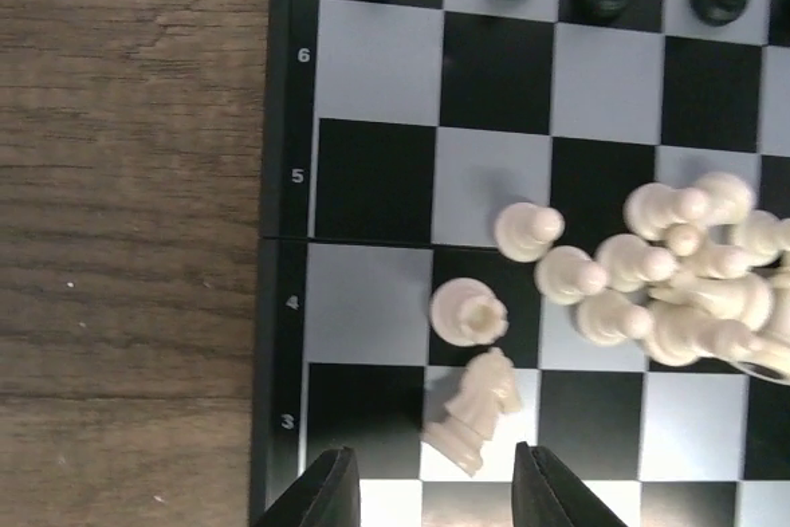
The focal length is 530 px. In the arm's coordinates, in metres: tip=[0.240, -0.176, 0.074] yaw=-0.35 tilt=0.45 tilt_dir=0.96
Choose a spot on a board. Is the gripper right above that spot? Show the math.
Board: at (436, 102)
Spot straight below the gripper: (415, 415)
Error right in the picture ~ 0.006 m
Error up in the picture ~ 0.084 m
Picture right, in the arm's axes = (cos(yaw), sin(yaw)) = (cos(-0.35), sin(-0.35)) = (0.939, -0.343)
Picture up, in the arm's axes = (-sin(yaw), cos(yaw)) = (0.343, 0.939)
Move = error right * picture right + error up * picture up = 0.006 * (0.939, -0.343) + 0.084 * (0.343, 0.939) = (0.034, 0.077) m
Goal = tip + move = (0.240, -0.176) + (0.034, 0.077) = (0.274, -0.099) m
Length of the move = sqrt(0.034**2 + 0.077**2) = 0.084 m
Lined up (within 0.02 m)? 0.084 >= 0.02, so no
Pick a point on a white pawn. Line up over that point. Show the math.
White pawn: at (568, 275)
Spot straight below the gripper: (415, 415)
Error right in the picture ~ 0.038 m
Error up in the picture ~ 0.037 m
Picture right, in the arm's axes = (cos(yaw), sin(yaw)) = (cos(-0.35), sin(-0.35)) = (0.939, -0.343)
Picture up, in the arm's axes = (-sin(yaw), cos(yaw)) = (0.343, 0.939)
Move = error right * picture right + error up * picture up = 0.038 * (0.939, -0.343) + 0.037 * (0.343, 0.939) = (0.048, 0.022) m
Goal = tip + move = (0.240, -0.176) + (0.048, 0.022) = (0.288, -0.154) m
Length of the move = sqrt(0.048**2 + 0.022**2) = 0.053 m
Lined up to begin with (within 0.02 m)? 0.053 >= 0.02, so no
